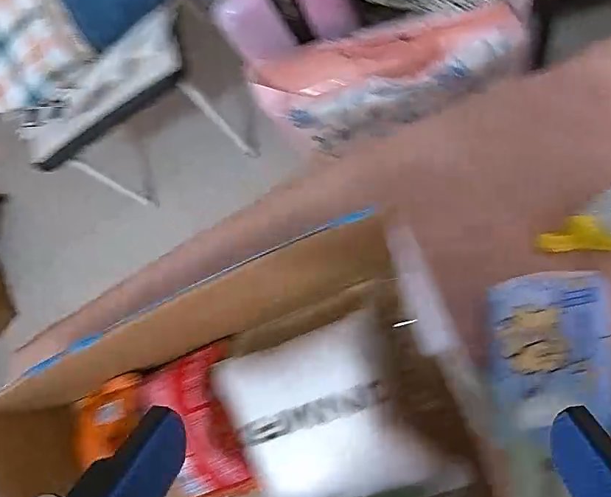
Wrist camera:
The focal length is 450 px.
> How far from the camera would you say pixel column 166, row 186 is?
126.7 centimetres
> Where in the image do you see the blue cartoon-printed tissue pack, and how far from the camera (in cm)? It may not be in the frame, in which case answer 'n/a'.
column 555, row 352, 20.4 centimetres
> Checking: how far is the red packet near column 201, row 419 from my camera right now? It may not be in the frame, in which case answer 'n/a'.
27.0 centimetres
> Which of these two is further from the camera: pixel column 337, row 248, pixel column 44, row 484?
Pixel column 44, row 484
